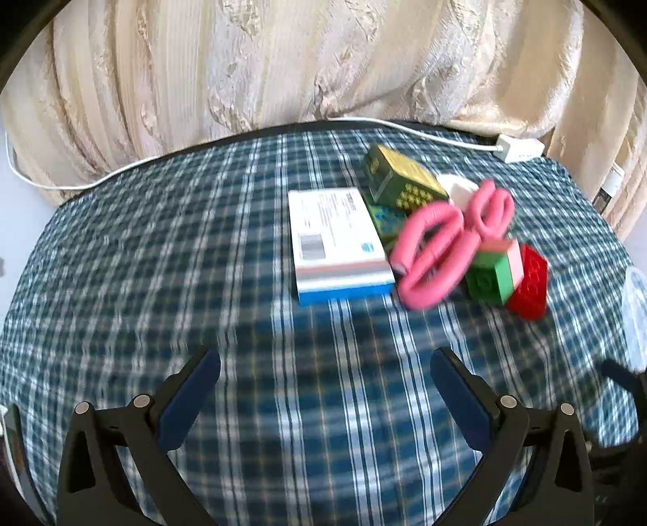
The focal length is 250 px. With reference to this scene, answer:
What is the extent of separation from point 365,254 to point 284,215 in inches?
3.69

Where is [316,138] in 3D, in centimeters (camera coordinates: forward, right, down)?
(32.5, -1.2, -19.8)

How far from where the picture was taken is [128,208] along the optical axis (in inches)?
9.87

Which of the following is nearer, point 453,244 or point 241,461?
point 241,461

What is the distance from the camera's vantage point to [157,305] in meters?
0.168

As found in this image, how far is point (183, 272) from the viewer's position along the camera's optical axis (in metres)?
0.188

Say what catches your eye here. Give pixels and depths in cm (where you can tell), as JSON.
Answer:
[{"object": "white power strip", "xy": [519, 147], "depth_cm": 30.0}, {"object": "red brick", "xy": [529, 284], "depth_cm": 15.0}, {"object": "pink foam-handled grip trainer", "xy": [449, 242], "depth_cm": 15.9}, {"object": "dark green box", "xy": [399, 178], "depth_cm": 17.8}, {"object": "clear plastic container", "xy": [635, 306]}]

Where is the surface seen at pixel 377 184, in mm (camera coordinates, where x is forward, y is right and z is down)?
(195, 43, -75)

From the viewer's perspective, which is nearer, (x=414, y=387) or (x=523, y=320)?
(x=414, y=387)

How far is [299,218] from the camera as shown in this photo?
190 mm

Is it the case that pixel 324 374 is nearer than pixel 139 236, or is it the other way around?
pixel 324 374

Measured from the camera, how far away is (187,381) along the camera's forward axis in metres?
0.076

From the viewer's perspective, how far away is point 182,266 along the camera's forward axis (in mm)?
191

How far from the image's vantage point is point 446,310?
0.533ft

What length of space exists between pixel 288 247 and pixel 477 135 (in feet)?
1.436

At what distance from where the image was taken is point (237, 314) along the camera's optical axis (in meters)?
0.164

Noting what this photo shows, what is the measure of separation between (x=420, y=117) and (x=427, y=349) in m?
0.384

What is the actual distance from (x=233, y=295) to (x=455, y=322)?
161 mm
